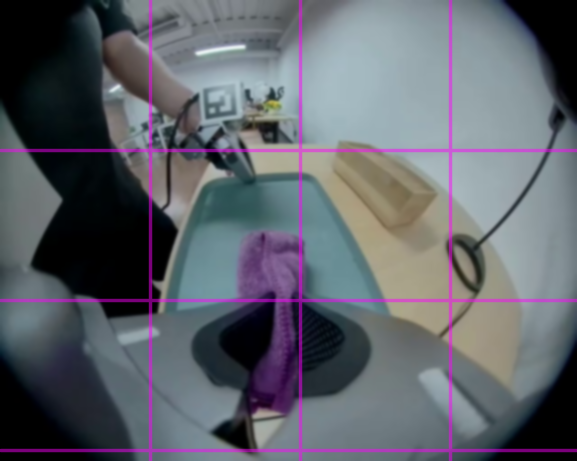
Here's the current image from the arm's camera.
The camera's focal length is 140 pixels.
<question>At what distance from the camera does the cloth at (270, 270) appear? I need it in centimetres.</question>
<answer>I'd estimate 11.0 centimetres.</answer>
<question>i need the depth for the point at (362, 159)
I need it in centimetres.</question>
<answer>24.0 centimetres.</answer>
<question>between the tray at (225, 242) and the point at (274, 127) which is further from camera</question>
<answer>It would be the point at (274, 127).</answer>
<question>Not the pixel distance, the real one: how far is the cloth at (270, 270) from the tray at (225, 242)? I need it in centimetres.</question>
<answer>The distance is about 10.0 centimetres.</answer>
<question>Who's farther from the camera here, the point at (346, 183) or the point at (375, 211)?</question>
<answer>The point at (346, 183) sits farther back.</answer>
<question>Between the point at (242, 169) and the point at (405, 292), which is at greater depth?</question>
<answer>It's the point at (242, 169).</answer>
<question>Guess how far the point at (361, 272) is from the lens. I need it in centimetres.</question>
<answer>I'd estimate 15.9 centimetres.</answer>
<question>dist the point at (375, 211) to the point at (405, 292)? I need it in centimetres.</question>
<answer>About 15.3 centimetres.</answer>
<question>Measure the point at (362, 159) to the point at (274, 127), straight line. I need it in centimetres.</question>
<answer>Looks like 158.8 centimetres.</answer>
